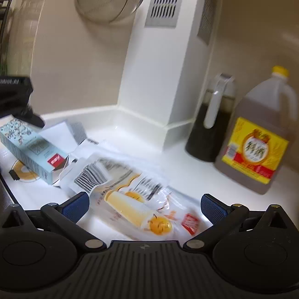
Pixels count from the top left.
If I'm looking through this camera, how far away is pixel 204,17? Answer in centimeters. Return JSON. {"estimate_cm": 28.3}
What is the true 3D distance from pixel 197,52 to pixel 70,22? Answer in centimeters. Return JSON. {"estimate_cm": 26.8}
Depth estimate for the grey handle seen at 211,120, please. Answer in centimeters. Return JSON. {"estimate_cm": 31.6}
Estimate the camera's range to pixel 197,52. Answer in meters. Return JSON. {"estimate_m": 0.327}
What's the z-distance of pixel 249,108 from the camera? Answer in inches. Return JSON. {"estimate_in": 11.1}
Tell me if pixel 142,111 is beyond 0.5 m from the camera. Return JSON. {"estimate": false}
